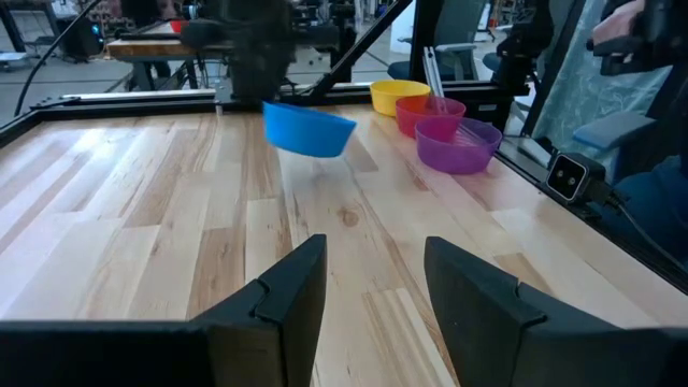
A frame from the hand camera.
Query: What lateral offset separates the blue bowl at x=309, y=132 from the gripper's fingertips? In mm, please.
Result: left by 54mm
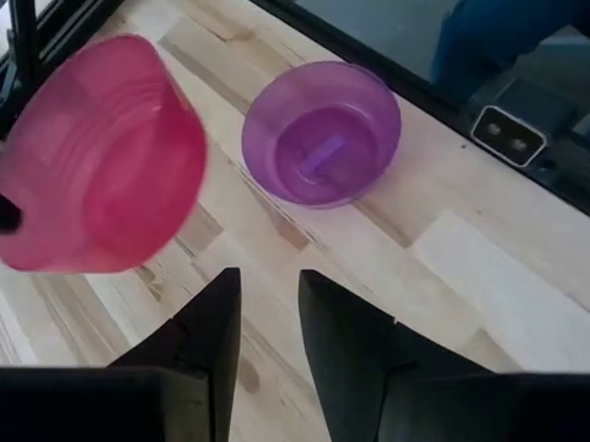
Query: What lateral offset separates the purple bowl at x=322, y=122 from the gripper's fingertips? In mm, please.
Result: right by 64mm
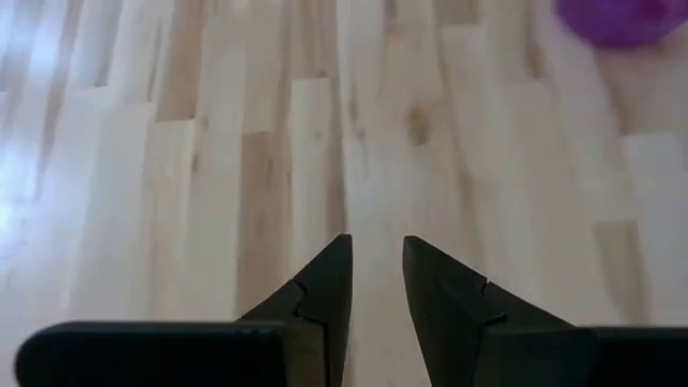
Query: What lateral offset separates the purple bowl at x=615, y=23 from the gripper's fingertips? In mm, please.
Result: right by 209mm
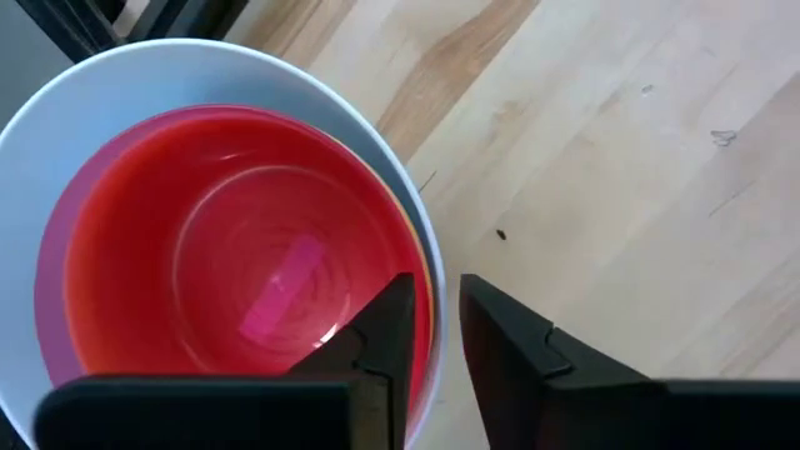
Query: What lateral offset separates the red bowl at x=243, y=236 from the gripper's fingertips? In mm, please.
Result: left by 71mm
